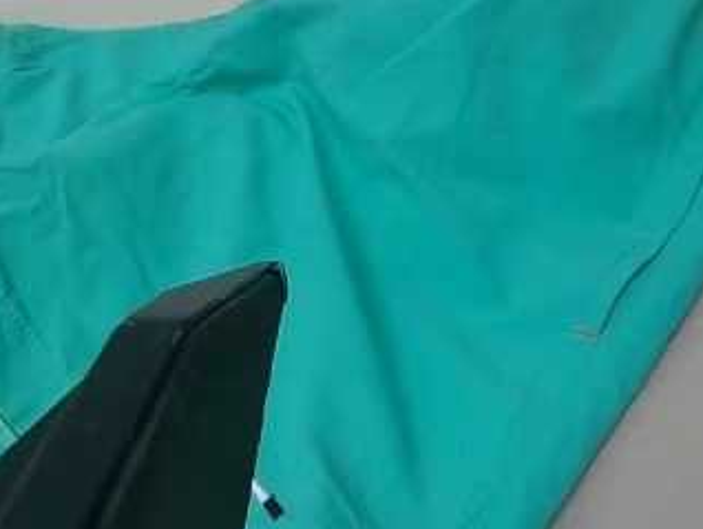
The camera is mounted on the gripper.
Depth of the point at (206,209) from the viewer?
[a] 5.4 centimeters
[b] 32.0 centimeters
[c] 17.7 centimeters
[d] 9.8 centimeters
b

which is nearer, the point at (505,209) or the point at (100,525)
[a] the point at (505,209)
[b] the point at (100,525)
b

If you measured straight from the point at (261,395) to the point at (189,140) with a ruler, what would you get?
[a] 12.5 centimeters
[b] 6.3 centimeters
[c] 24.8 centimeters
c

